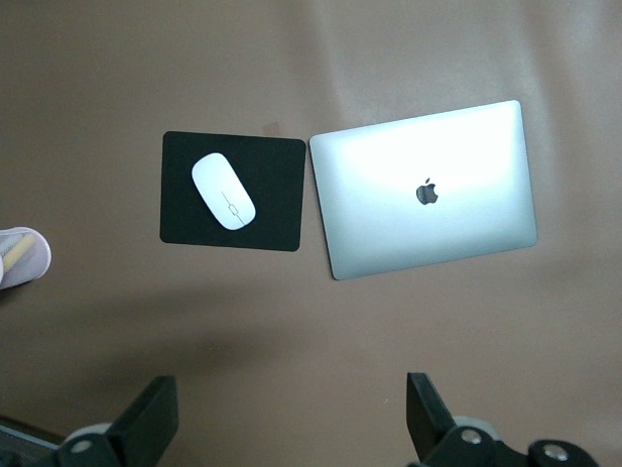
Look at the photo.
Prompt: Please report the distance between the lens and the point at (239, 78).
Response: 554 mm

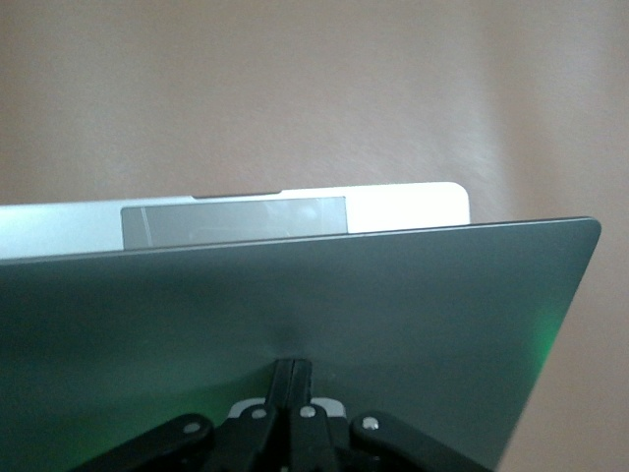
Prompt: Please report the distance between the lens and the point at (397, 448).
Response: 98 mm

